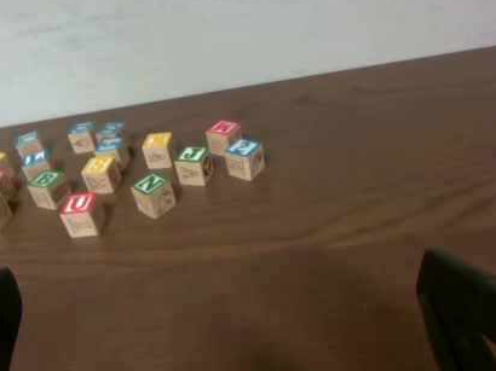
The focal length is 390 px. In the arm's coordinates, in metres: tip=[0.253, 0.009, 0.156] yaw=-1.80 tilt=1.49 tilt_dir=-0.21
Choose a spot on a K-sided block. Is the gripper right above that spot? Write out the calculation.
K-sided block: pixel (194, 160)
Spot straight below the gripper: below the image
Gap right in the image: about -0.040 m
Gap up in the image: about 0.280 m
Image right, in the arm's axes = (cos(yaw), sin(yaw)) = (cos(-1.80), sin(-1.80)) = (-0.227, -0.974)
Image up, in the arm's axes = (-sin(yaw), cos(yaw)) = (0.974, -0.227)
Move = gap right * image right + gap up * image up = -0.040 * (-0.227, -0.974) + 0.280 * (0.974, -0.227) = (0.282, -0.025) m
Target = tip + move = (0.253, 0.009) + (0.282, -0.025) = (0.535, -0.016) m
Distance to move = sqrt(0.282^2 + (-0.025)^2) = 0.283 m
Lined up (within 0.02 m)? 0.283 >= 0.02, so no
